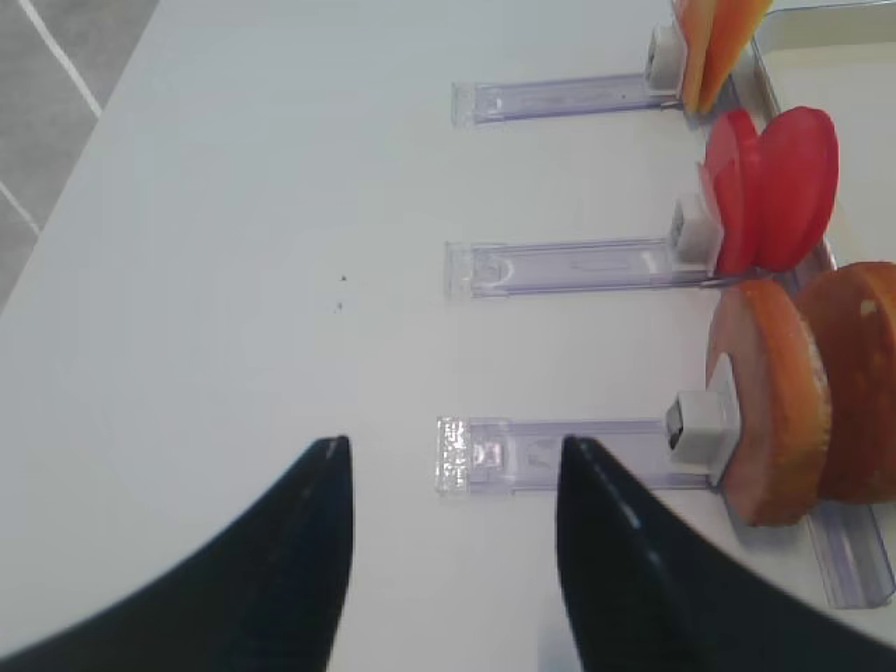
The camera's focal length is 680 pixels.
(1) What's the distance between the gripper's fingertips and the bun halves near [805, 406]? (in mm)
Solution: It measures 159 mm.
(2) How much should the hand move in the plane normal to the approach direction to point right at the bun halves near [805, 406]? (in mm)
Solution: It's 118 mm to the right and 45 mm down in the gripper's frame.
